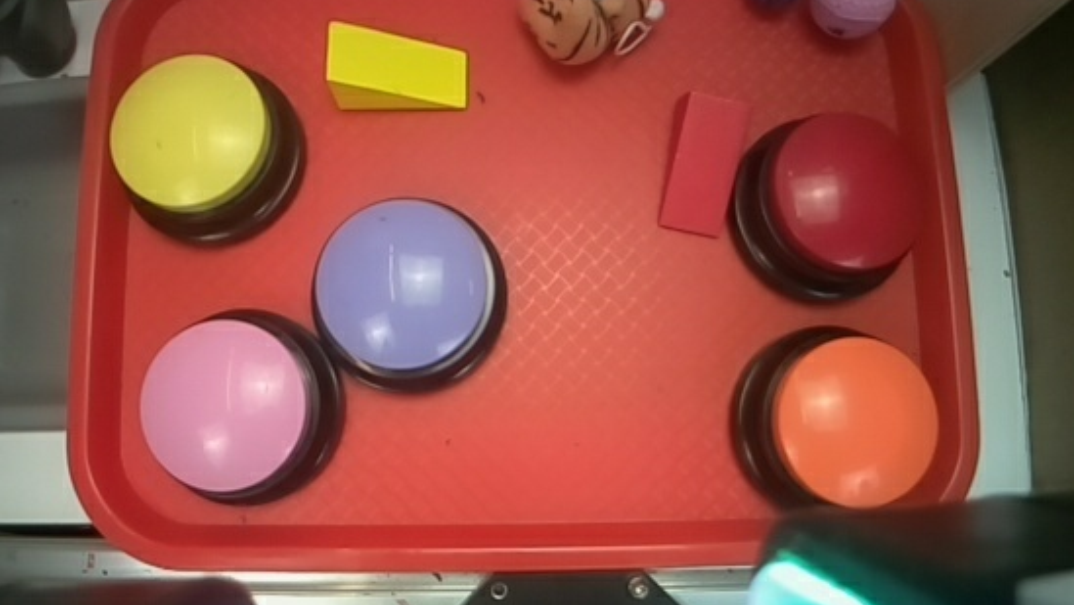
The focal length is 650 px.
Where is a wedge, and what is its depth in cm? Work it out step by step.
Position in the image: (398, 67)
Edges: (327, 66), (466, 66)
Apparent span = 466 - 327 = 139 px
Real span ≈ 6.3 cm
Distance = focal length × real span / apparent span = 650 × 6.3 / 139 = 29.5 cm
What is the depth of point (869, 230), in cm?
27.2
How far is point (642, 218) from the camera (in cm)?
29.8
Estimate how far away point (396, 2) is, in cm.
30.5
